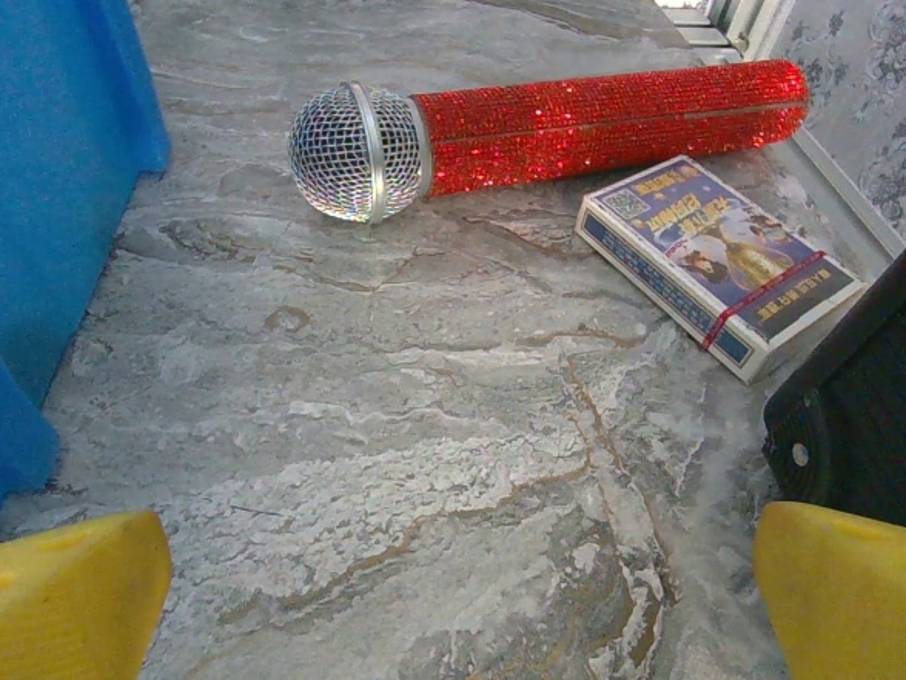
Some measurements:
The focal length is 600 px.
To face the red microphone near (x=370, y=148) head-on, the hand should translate 30 millimetres to the left and 35 millimetres up.
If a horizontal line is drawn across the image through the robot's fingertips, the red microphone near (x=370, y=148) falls above it.
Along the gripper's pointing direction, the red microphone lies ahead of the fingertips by 138 millimetres.
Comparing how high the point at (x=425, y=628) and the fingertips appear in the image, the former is lower.
